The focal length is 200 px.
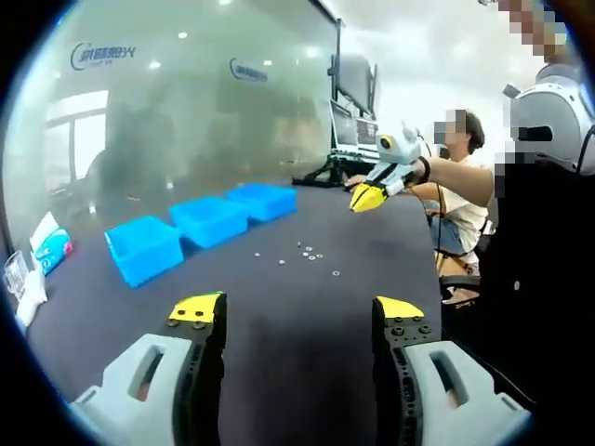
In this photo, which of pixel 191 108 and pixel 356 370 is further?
pixel 191 108

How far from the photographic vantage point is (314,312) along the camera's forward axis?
0.194m

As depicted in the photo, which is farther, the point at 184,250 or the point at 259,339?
the point at 184,250

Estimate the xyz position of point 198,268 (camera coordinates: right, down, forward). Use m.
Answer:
(-0.156, 0.079, 0.257)

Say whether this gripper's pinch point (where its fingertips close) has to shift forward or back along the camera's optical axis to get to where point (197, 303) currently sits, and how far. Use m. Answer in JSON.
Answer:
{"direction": "back", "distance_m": 0.040}

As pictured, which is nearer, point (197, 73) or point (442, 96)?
point (197, 73)

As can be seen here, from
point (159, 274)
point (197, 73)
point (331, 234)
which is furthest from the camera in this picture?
point (197, 73)

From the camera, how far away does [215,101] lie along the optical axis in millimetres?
583

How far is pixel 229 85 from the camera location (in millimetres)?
606

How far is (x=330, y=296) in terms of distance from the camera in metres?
0.218

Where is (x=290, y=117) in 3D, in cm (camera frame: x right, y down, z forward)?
(-6.8, -52.3, 95.6)

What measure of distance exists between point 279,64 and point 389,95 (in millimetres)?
1501

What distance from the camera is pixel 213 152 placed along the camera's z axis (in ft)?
2.102

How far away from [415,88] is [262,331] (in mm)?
2387

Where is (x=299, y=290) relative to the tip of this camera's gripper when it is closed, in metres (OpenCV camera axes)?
(-0.002, 0.040, 0.104)

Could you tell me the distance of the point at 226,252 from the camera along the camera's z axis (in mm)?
309

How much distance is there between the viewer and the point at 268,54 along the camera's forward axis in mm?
708

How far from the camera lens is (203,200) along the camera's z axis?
0.439 m

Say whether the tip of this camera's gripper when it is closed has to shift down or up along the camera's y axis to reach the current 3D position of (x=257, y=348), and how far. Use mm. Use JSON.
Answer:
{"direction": "down", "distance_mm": 70}

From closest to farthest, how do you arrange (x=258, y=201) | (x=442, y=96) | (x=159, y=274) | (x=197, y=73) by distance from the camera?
(x=159, y=274), (x=258, y=201), (x=197, y=73), (x=442, y=96)

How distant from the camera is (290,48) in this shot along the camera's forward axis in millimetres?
811

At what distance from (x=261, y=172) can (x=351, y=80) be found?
0.614 m

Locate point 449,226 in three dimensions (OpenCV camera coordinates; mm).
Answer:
(944, 66, 1019)

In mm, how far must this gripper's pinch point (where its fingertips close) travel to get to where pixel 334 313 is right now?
93

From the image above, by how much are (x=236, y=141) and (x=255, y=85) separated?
28.1cm

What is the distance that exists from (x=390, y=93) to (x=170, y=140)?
213.0 centimetres

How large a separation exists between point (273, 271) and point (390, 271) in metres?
0.167
